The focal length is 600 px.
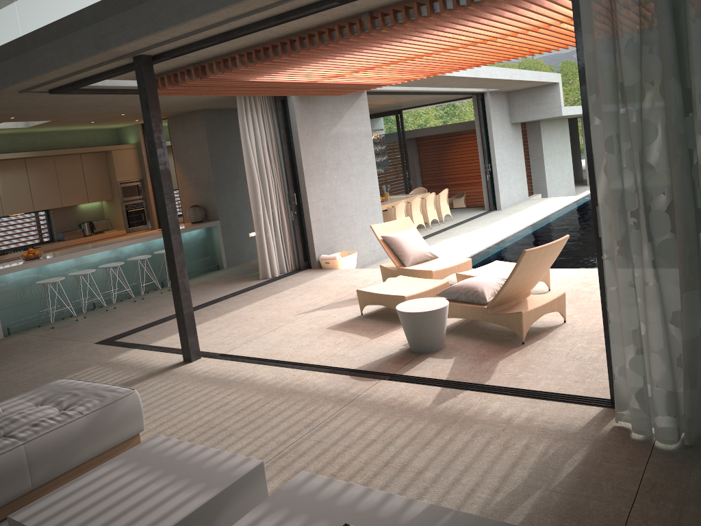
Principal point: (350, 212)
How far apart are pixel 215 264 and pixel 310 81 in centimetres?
480

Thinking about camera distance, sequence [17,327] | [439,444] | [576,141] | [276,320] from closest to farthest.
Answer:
1. [439,444]
2. [276,320]
3. [17,327]
4. [576,141]

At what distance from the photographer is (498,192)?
1671 cm

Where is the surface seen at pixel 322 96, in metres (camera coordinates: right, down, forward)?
(-0.48, -1.98, 10.40)

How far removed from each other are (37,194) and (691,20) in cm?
1066

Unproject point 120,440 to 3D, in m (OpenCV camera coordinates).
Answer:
(-1.52, 1.51, 4.00)

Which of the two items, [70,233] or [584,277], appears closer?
[584,277]

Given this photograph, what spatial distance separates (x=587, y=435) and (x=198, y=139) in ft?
29.9

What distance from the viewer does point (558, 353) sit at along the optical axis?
16.0ft

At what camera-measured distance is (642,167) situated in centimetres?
319

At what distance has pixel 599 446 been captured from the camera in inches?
132

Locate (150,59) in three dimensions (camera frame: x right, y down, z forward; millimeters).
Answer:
(-1869, -1432, 5667)

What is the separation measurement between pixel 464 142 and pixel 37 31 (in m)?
17.2

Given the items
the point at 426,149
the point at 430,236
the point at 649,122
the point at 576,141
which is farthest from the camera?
the point at 576,141

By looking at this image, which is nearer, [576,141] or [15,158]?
[15,158]

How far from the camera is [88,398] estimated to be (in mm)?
4049

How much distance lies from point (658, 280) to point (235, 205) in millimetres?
9163

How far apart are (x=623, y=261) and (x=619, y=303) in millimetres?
249

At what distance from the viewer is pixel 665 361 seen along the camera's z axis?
322 cm

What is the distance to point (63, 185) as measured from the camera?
11150mm

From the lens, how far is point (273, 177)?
984 centimetres

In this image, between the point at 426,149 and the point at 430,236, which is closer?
the point at 430,236

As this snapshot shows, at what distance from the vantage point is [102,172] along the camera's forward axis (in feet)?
38.7
